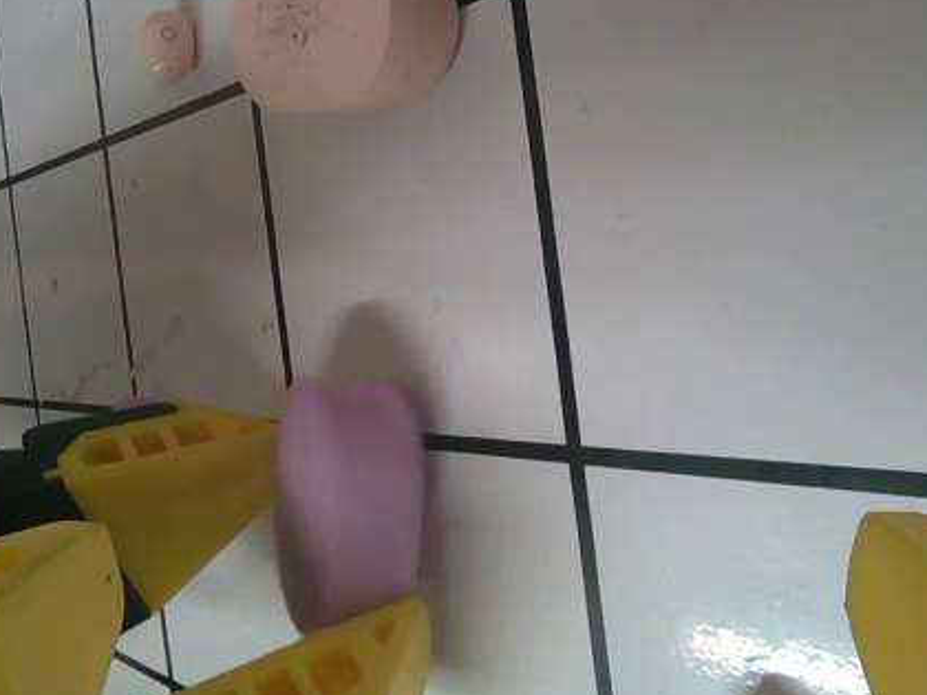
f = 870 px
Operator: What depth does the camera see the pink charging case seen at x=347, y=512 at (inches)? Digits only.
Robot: 7.6
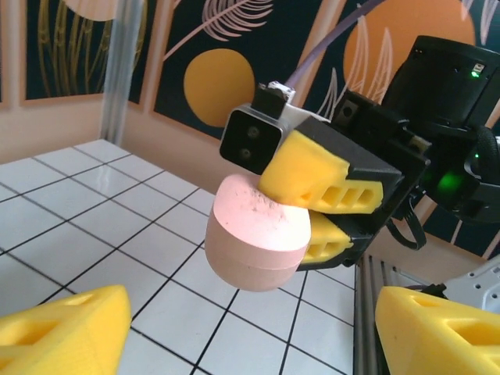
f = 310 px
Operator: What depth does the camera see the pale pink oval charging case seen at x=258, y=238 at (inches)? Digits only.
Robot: 4.3
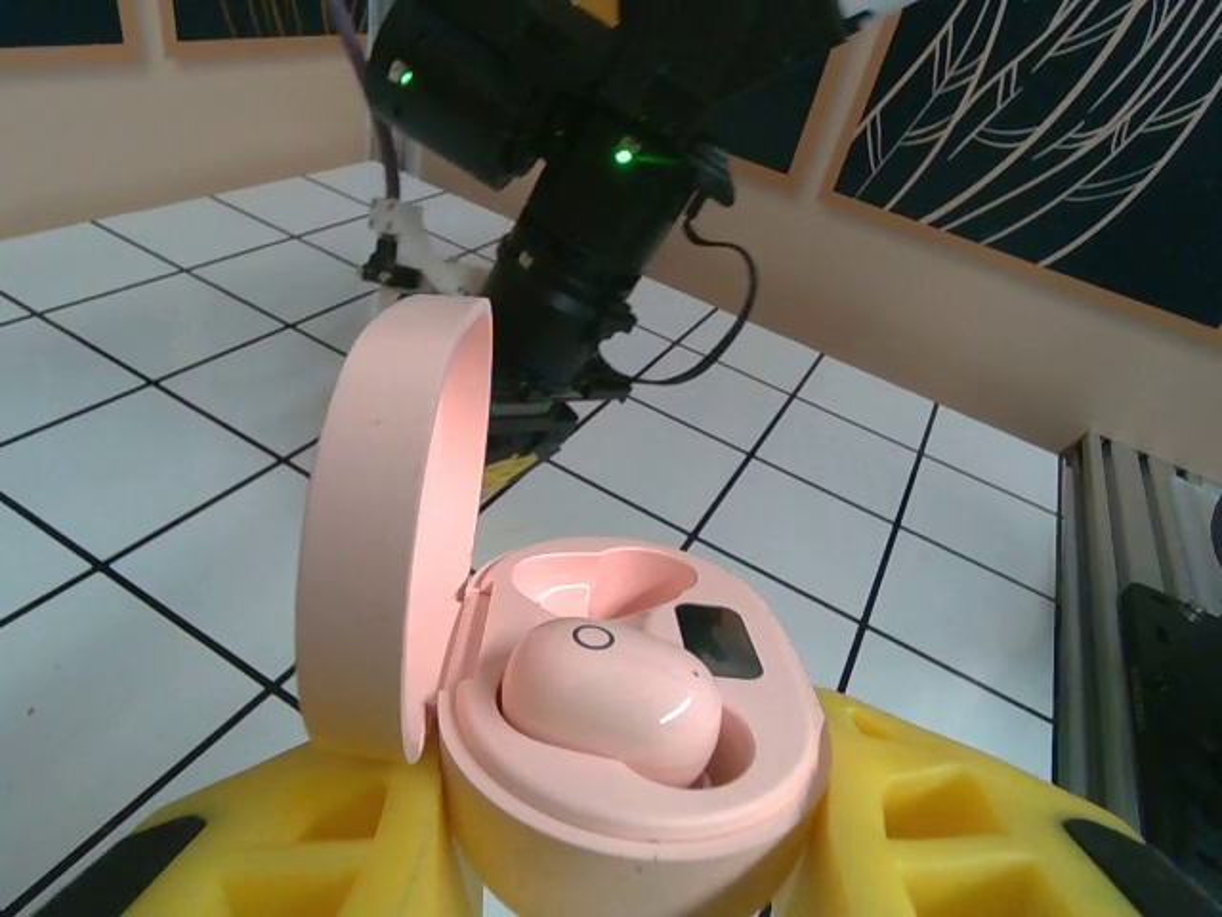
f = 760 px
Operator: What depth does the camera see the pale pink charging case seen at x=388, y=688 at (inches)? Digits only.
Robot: 2.4
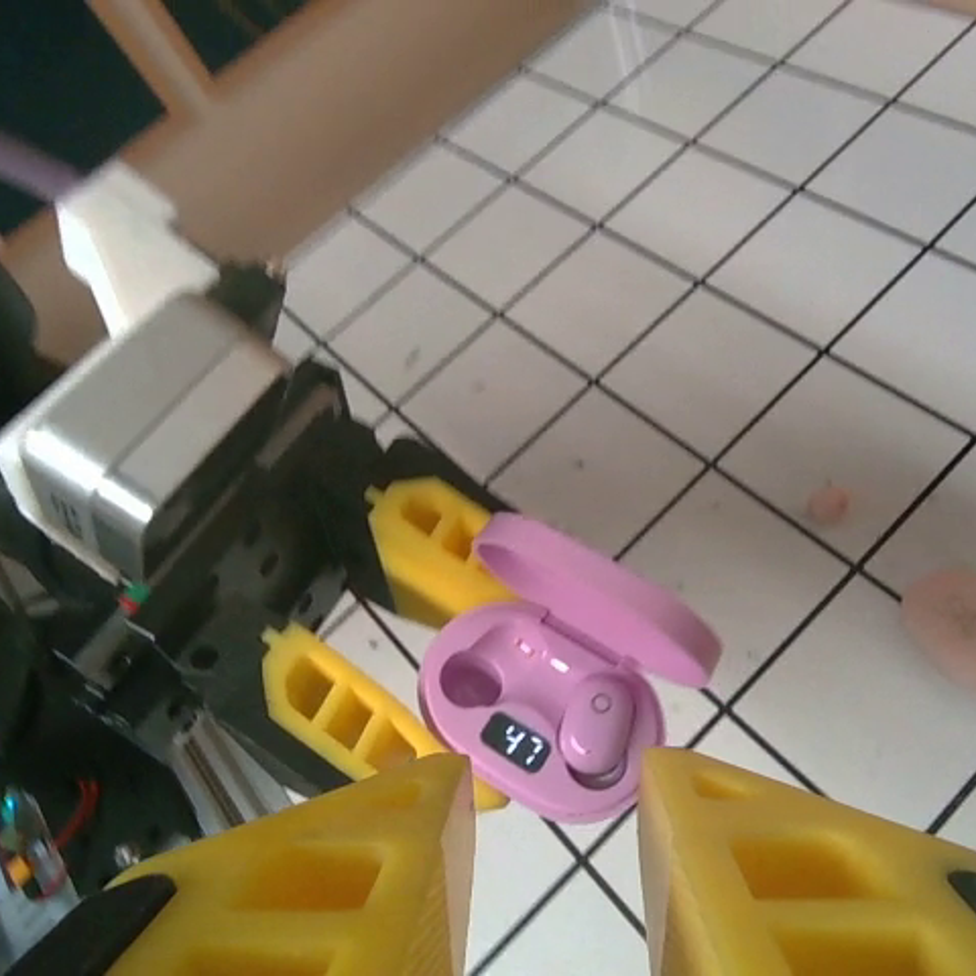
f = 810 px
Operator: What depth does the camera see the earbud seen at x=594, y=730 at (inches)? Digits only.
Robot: 6.8
